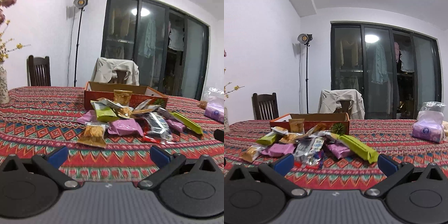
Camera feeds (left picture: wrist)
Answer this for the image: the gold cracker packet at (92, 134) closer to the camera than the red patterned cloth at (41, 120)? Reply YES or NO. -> YES
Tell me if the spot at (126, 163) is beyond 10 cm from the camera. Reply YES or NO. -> YES
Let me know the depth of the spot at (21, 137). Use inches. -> Roughly 9.5 in
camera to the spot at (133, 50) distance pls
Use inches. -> Roughly 82.2 in
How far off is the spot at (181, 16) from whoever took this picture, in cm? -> Roughly 179.8 cm
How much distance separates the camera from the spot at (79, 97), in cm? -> Roughly 59.1 cm
